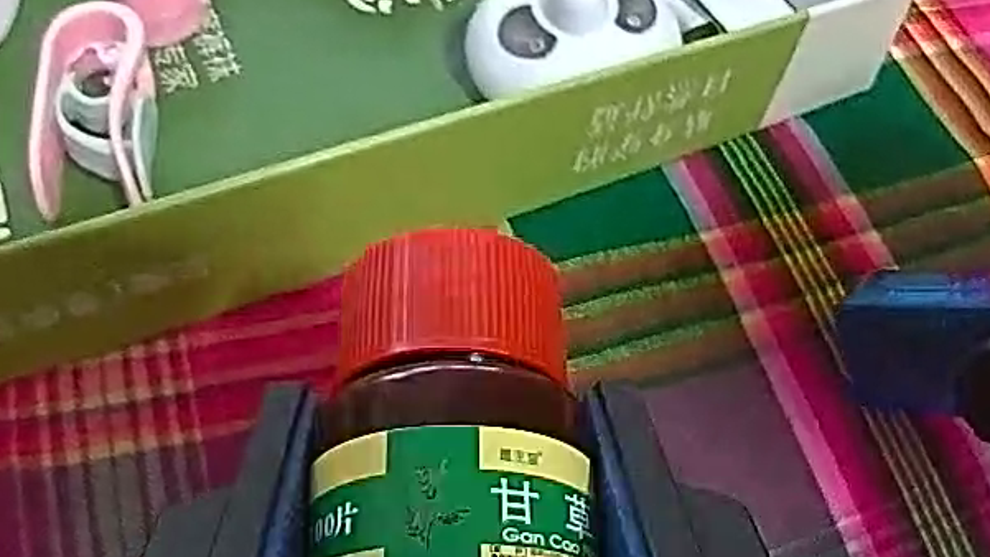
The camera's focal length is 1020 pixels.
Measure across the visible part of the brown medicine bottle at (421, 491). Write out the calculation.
Physical span ≈ 3.0 cm
Edge pixels: (307, 491), (597, 491)
Apparent span = 597 − 307 = 290 px
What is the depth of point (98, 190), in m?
0.190
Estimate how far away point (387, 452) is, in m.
0.096
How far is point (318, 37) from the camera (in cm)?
22.4
